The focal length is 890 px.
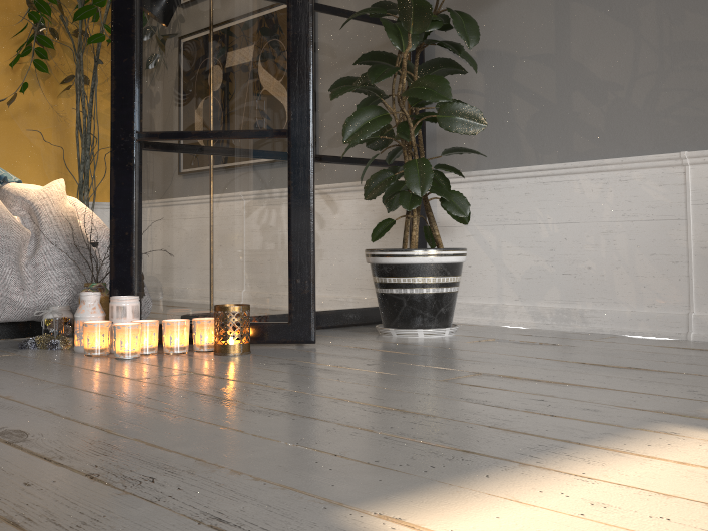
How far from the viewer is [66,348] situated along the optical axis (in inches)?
109

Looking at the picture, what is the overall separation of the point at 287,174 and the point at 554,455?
1619mm

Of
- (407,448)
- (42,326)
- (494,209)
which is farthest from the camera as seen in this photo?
(494,209)

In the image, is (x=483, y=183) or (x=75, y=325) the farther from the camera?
(x=483, y=183)

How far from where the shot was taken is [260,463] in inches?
51.2

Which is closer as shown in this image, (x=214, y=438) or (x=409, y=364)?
(x=214, y=438)

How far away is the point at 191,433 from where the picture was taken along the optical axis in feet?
4.96

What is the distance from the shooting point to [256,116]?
2.76 meters

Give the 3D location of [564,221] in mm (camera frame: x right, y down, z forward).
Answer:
(759, -158, 3180)

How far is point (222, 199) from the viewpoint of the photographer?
109 inches

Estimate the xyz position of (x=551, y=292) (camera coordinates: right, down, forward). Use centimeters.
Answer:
(72, 10, 323)

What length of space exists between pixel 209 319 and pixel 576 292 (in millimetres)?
1307

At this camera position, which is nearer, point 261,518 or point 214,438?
point 261,518

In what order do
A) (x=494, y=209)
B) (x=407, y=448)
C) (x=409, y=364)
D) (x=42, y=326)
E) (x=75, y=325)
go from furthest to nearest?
1. (x=494, y=209)
2. (x=42, y=326)
3. (x=75, y=325)
4. (x=409, y=364)
5. (x=407, y=448)

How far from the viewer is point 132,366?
237cm

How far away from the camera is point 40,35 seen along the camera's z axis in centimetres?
483

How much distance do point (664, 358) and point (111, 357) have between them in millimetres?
1529

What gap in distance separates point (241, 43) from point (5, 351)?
119 centimetres

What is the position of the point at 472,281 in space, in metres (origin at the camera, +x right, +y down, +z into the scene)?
(0.47, 0.06, 3.52)

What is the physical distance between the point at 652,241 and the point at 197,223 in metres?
1.49

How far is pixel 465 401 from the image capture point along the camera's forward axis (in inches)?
70.0

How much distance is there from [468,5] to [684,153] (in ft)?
3.77

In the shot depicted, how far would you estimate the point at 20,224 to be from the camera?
10.0ft
